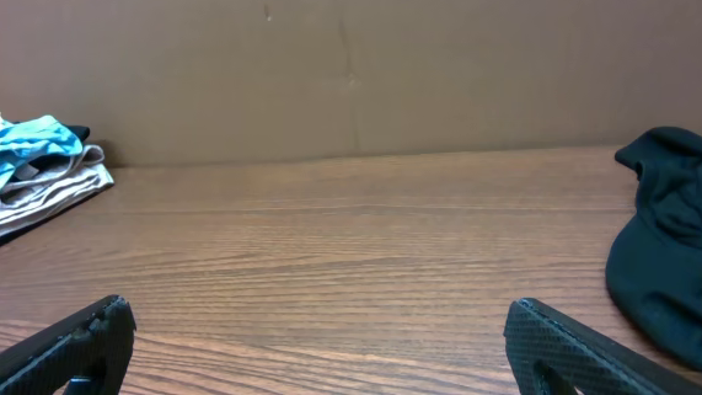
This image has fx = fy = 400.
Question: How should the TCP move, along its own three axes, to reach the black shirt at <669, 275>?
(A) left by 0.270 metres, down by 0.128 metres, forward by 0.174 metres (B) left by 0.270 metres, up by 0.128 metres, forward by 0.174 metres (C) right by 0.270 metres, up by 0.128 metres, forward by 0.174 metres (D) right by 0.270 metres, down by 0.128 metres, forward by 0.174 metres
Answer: (D)

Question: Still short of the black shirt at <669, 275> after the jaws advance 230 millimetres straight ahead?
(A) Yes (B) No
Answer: (B)

